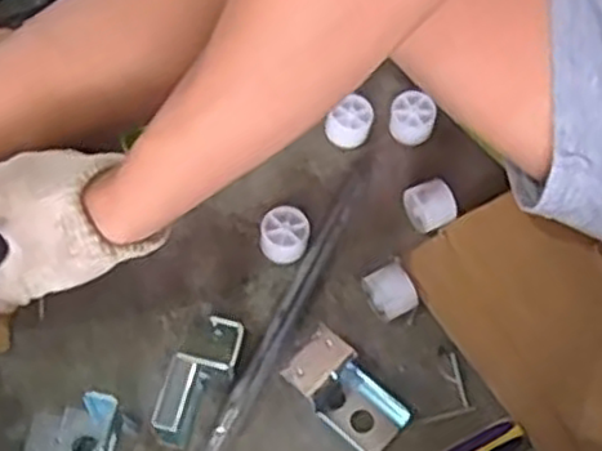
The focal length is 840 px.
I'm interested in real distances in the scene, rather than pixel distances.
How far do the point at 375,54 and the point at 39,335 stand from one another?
310mm

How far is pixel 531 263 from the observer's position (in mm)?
620

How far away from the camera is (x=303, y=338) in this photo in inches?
23.39

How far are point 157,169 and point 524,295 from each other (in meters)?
0.292

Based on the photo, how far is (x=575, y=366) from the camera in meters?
0.579

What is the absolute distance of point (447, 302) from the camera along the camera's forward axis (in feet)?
2.008

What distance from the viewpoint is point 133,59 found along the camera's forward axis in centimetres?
57.7

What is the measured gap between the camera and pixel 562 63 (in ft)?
1.733

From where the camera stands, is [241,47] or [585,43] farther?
[585,43]

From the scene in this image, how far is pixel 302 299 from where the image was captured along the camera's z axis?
1.935 ft

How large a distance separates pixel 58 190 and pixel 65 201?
0.54 inches

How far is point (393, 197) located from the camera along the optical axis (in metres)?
0.643

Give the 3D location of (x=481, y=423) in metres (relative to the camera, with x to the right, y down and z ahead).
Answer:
(0.121, 0.133, 0.570)

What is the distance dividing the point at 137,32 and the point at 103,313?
0.197m

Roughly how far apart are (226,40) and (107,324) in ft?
0.807

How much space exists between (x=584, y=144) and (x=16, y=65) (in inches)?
14.99

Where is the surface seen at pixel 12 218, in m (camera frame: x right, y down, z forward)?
(-0.175, -0.004, 0.506)

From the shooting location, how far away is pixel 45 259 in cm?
50.6

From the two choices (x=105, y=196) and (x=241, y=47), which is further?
(x=105, y=196)

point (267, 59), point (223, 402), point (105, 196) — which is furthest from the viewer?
point (223, 402)

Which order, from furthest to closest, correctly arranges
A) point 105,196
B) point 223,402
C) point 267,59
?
point 223,402 → point 105,196 → point 267,59

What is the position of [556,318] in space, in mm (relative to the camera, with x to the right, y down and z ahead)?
(180, 66, 601)

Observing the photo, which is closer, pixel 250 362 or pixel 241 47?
pixel 241 47
